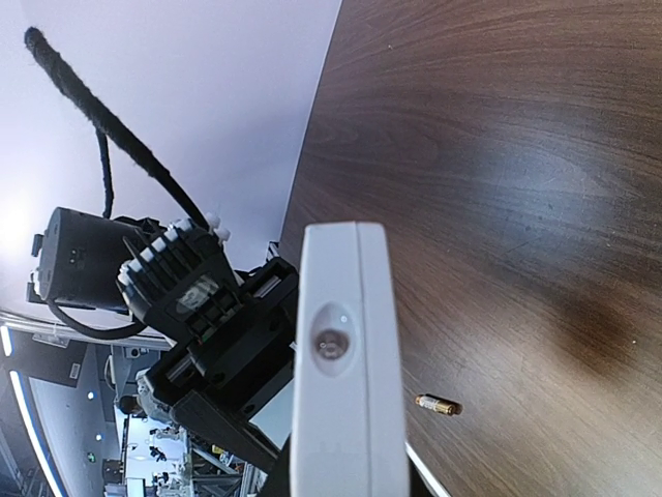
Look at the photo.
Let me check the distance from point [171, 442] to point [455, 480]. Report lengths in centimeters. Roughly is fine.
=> Around 382 centimeters.
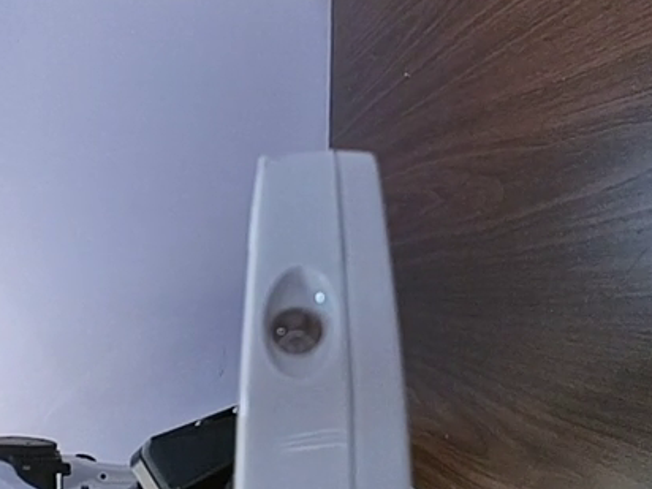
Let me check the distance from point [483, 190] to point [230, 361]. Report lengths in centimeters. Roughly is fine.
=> Around 53 centimeters.
